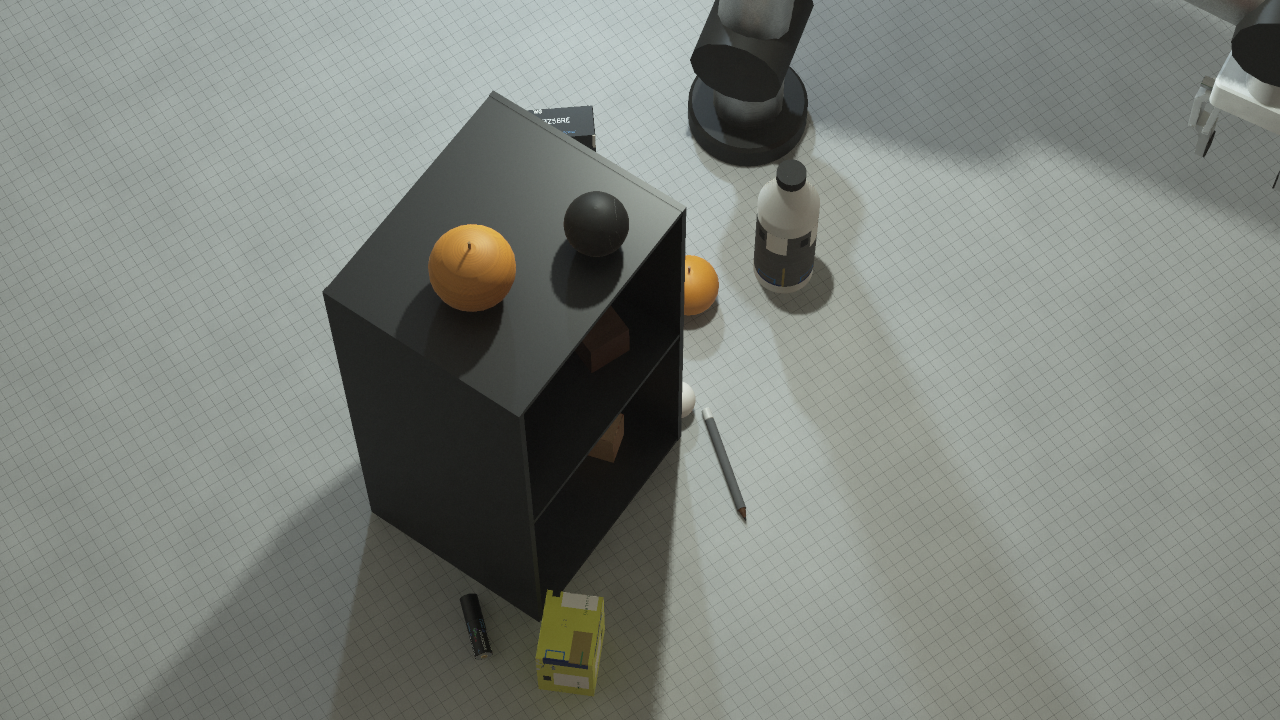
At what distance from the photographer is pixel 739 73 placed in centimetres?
287.1

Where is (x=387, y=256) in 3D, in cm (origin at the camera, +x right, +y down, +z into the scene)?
(-22.0, -9.0, 242.8)

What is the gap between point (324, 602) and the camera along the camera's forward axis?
9.162 ft

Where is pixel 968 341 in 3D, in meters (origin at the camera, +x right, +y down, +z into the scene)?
(0.344, -0.019, 2.921)

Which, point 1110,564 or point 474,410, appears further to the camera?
point 1110,564

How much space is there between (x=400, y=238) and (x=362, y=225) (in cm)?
55.9

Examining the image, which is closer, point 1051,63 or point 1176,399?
point 1176,399

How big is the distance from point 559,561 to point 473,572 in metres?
0.088

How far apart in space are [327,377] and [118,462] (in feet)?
0.757

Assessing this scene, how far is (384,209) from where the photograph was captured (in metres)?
2.995

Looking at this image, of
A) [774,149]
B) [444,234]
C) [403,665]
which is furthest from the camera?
[774,149]

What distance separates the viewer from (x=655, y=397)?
9.238ft

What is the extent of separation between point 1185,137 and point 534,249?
923 millimetres

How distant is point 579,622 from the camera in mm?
2689

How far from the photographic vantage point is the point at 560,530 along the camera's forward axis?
282.0cm

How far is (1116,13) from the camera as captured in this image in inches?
122.22

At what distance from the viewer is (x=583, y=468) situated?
2851mm
